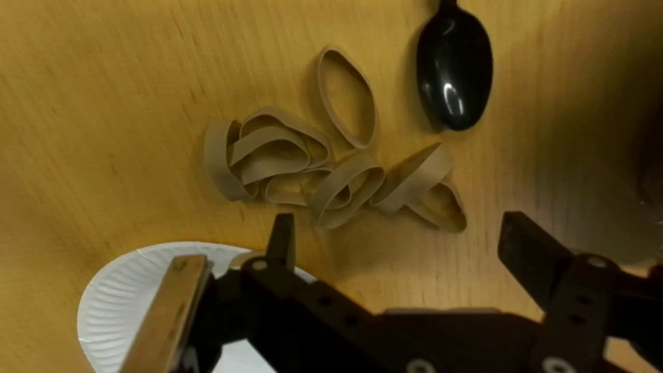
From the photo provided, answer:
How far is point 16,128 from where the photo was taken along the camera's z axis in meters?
0.224

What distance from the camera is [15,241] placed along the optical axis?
0.266 m

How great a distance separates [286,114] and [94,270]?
190mm

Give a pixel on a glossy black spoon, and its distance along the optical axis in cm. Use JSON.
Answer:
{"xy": [456, 68], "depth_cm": 17.9}

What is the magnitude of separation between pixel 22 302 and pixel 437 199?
322 millimetres

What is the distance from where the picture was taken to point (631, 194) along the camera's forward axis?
22.3 cm

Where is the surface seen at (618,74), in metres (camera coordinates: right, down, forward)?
(0.144, -0.056, 0.190)

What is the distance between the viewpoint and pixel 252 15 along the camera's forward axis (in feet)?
0.611

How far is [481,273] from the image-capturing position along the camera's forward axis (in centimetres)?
25.7

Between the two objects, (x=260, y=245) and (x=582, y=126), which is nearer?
(x=582, y=126)

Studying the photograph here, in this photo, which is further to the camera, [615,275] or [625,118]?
[625,118]

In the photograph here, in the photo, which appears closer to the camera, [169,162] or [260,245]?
[169,162]

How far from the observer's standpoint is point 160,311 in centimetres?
9.4

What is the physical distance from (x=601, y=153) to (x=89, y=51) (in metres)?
0.283

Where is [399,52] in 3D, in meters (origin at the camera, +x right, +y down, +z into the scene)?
(0.035, -0.067, 0.190)

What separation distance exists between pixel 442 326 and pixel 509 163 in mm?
154

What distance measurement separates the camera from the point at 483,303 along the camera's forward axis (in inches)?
10.66

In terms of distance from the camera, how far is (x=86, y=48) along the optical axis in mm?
199
